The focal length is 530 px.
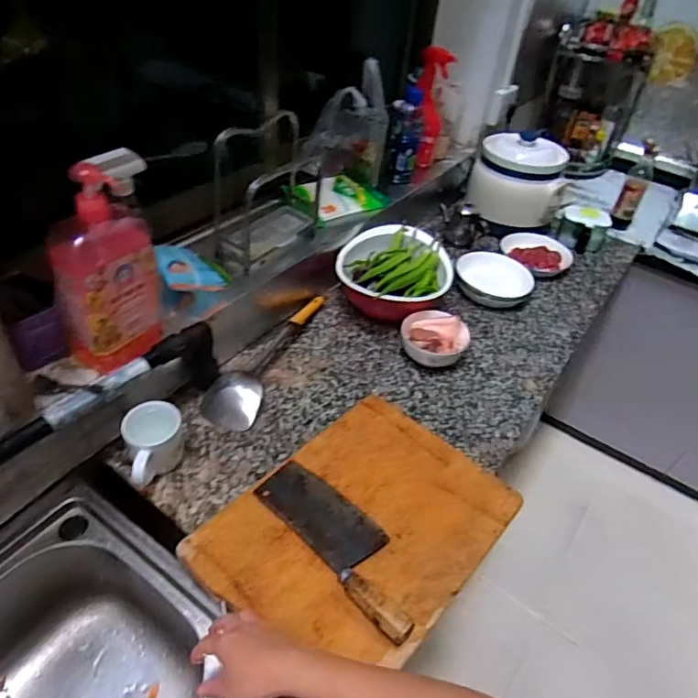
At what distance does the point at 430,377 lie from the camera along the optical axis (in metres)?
0.957

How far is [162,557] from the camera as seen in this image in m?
0.686

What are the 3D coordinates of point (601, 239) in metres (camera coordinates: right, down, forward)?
(0.634, -0.275, 1.325)

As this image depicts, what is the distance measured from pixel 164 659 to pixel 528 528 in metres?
1.235

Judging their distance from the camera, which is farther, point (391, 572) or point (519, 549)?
point (519, 549)

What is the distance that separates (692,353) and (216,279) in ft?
4.756

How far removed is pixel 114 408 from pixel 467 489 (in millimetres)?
546

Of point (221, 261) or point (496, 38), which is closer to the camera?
point (221, 261)

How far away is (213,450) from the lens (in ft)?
2.629

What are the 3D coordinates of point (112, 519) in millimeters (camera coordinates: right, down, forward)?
(-323, 233, 720)

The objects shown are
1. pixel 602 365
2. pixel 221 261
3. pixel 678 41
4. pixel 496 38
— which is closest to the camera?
pixel 221 261

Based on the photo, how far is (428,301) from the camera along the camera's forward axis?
40.33 inches

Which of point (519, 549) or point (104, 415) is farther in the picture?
point (519, 549)

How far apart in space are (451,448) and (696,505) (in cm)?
132.3

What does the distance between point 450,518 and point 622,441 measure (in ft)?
4.897

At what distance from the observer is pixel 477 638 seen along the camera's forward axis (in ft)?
4.586

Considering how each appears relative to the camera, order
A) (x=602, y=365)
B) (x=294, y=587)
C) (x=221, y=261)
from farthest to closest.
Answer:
1. (x=602, y=365)
2. (x=221, y=261)
3. (x=294, y=587)

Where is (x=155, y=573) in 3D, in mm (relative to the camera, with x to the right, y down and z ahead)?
(-246, 286, 670)

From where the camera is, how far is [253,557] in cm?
66.4

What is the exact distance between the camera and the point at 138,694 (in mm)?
719

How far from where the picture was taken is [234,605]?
0.621m

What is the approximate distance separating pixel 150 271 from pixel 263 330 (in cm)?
31.3

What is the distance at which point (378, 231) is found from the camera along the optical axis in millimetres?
1148
